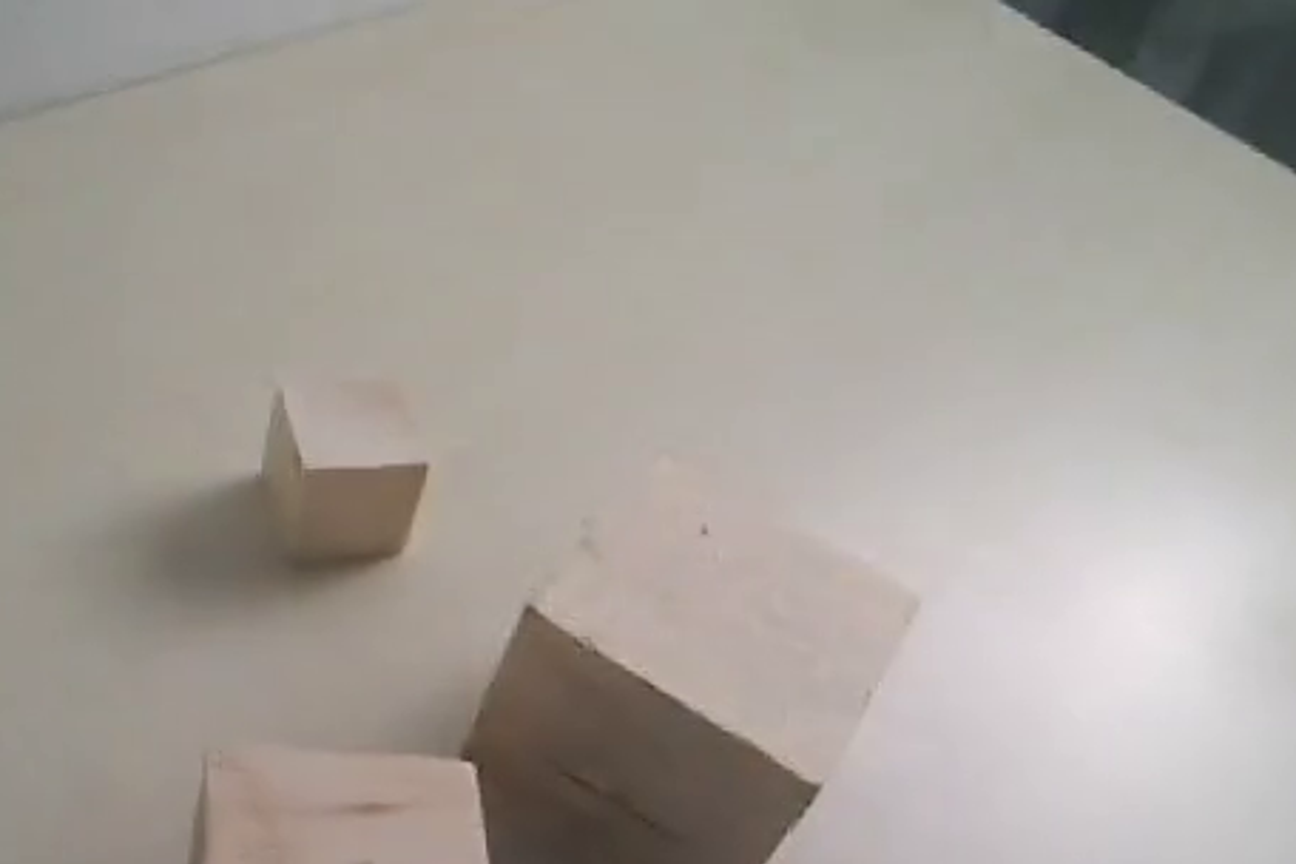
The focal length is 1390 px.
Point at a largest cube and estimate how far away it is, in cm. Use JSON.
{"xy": [677, 697], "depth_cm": 32.3}
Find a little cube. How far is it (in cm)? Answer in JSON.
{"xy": [342, 453], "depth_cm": 40.2}
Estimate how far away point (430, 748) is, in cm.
39.1
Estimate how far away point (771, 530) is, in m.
0.370
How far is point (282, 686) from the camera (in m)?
0.394
